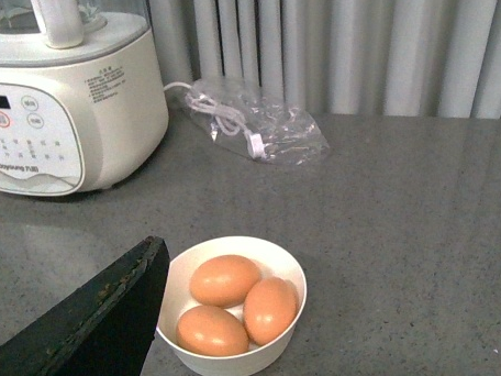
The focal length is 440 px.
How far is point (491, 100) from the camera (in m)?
0.72
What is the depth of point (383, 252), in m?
0.44
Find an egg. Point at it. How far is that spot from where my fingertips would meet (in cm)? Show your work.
Where the fingertips would meet: at (335, 250), depth ~ 10.0 cm
Egg: at (270, 307), depth ~ 33.0 cm
Ahead = object depth - fingertip depth = 33.0 - 10.0 = 23.0 cm
Right of the fingertips ~ -3.1 cm
Down from the fingertips ~ 9.4 cm
Distance = sqrt(ahead**2 + right**2 + down**2) = sqrt(23.0**2 + (-3.1)**2 + 9.4**2) = 25.0 cm
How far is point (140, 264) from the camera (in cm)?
8.6
